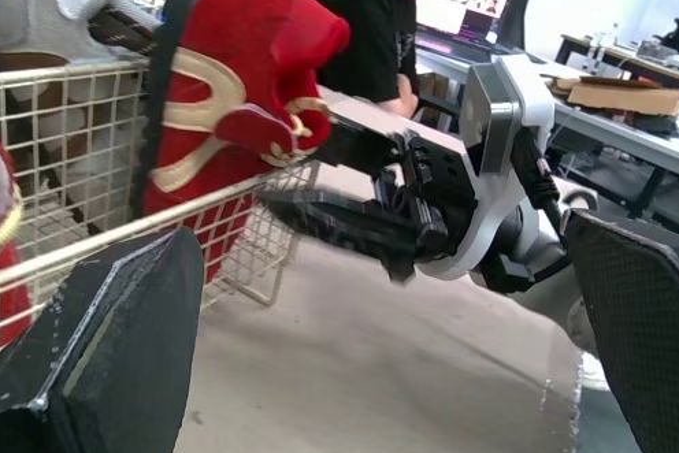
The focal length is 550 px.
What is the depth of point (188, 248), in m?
0.092
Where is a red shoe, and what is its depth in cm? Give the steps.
Location: (237, 112)
Opposite edges: (150, 83), (327, 114)
Apparent span = sqrt((327 - 150)^2 + (114 - 83)^2) = 180 px
Real span ≈ 7.7 cm
Distance = focal length * real span / apparent span = 550 * 7.7 / 180 = 23.5 cm
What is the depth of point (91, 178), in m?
0.272
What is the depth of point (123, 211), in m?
0.289
